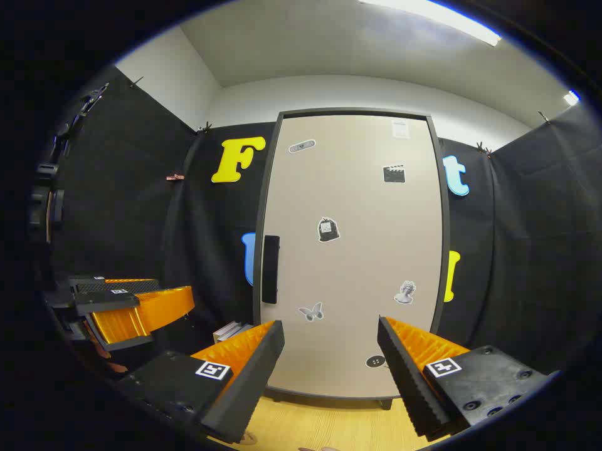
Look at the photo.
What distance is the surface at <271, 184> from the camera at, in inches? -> 17.2 in
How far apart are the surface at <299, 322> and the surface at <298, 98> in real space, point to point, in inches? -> 58.9 in
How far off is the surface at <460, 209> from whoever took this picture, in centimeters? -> 84.8 cm
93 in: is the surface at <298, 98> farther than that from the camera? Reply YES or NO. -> NO
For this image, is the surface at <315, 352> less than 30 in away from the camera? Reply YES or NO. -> YES
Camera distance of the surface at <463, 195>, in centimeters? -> 85.2 cm
